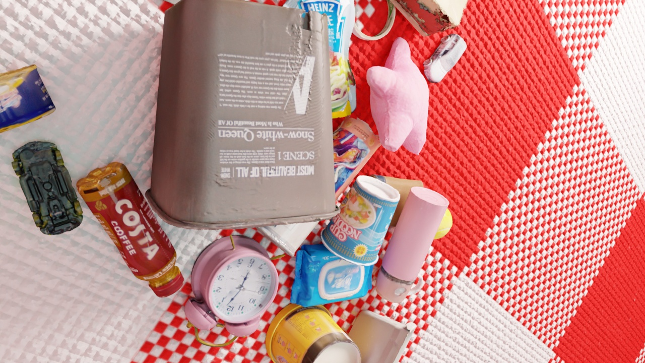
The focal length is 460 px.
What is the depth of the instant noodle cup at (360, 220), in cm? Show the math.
Edges: (380, 180), (343, 259)
Actual span: about 13.1 cm
Span in the image = sqrt((380 - 343)^2 + (259 - 180)^2) = 87 px
Depth = focal length * actual span / span in the image = 460 * 13.1 / 87 = 69.3 cm
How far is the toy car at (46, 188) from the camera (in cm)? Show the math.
Edges: (29, 142), (65, 232)
Actual span: about 10.8 cm
Span in the image = sqrt((65 - 29)^2 + (232 - 142)^2) = 97 px
Depth = focal length * actual span / span in the image = 460 * 10.8 / 97 = 51.2 cm
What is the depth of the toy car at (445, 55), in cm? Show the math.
Edges: (460, 36), (427, 79)
Actual span: about 9.0 cm
Span in the image = sqrt((460 - 427)^2 + (79 - 36)^2) = 54 px
Depth = focal length * actual span / span in the image = 460 * 9.0 / 54 = 76.7 cm
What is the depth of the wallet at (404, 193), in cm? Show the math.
Edges: (371, 175), (394, 226)
Actual span: about 9.5 cm
Span in the image = sqrt((394 - 371)^2 + (226 - 175)^2) = 56 px
Depth = focal length * actual span / span in the image = 460 * 9.5 / 56 = 78.0 cm
